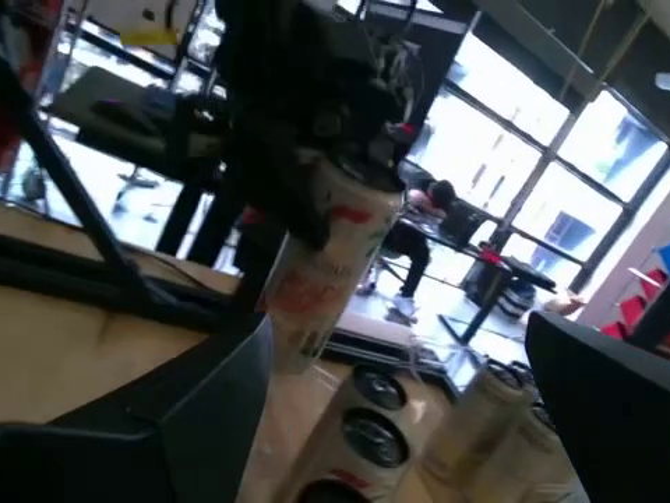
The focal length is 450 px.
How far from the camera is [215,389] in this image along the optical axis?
76 millimetres

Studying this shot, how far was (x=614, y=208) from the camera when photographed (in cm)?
458.4

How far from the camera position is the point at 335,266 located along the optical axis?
1.036 feet

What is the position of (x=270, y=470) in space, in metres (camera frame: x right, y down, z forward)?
(-0.064, 0.217, 0.454)

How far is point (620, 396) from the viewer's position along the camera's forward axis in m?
0.071

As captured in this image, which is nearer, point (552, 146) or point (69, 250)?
point (69, 250)

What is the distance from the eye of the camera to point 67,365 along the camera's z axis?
0.455 m

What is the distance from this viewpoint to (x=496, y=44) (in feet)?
11.527

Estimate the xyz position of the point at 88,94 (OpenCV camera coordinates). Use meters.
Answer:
(-0.571, -0.365, 1.083)

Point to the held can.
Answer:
(325, 259)

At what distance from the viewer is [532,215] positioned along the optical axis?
4351mm

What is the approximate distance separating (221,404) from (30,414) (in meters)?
0.405

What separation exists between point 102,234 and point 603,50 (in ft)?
14.500

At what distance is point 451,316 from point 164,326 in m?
3.407

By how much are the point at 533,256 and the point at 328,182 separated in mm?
4766

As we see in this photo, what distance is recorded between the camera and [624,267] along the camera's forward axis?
460.4 centimetres

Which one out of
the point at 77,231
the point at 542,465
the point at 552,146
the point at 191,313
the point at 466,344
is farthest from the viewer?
the point at 552,146

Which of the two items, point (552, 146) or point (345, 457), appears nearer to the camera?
point (345, 457)
